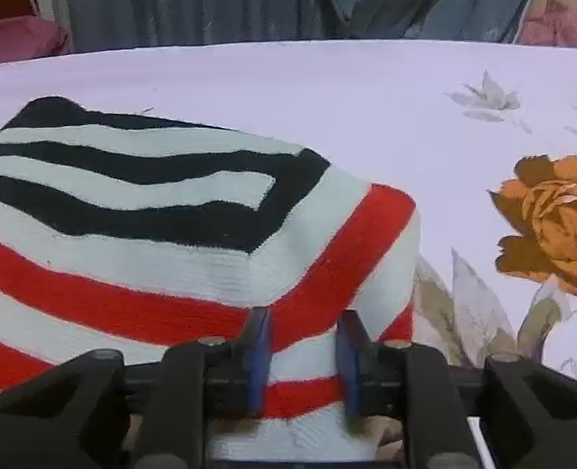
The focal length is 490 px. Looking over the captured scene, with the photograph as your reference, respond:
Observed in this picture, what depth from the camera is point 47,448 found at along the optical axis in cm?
5.9

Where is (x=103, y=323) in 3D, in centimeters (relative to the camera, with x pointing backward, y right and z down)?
(-15.6, -6.2, 3.0)

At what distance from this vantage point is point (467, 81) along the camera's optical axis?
13.49 inches

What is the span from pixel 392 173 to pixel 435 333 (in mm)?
106

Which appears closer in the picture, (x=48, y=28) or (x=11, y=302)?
(x=11, y=302)

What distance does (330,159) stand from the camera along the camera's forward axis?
0.277 m

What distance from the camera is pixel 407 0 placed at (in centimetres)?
116.4

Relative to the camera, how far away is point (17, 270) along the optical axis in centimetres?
16.4

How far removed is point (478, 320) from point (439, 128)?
0.149 meters

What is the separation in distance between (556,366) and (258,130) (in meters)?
0.214

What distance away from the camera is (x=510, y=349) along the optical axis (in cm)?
18.1

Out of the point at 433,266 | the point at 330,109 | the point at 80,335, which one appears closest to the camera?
the point at 80,335

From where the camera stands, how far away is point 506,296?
7.89 inches

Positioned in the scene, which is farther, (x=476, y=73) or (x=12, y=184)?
(x=476, y=73)

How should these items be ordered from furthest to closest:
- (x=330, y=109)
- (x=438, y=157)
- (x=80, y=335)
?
(x=330, y=109)
(x=438, y=157)
(x=80, y=335)

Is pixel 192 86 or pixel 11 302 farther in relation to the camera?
pixel 192 86

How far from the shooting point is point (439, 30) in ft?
3.996

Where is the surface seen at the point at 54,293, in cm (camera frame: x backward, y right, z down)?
(-16.1, -8.3, 2.2)

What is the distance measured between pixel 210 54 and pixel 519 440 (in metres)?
0.387

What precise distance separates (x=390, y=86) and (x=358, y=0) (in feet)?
3.387

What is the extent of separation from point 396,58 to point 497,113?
0.339 feet

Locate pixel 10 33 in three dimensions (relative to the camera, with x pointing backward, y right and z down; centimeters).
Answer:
(-130.1, -89.7, -62.3)

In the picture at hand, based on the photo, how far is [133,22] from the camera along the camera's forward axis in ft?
4.410
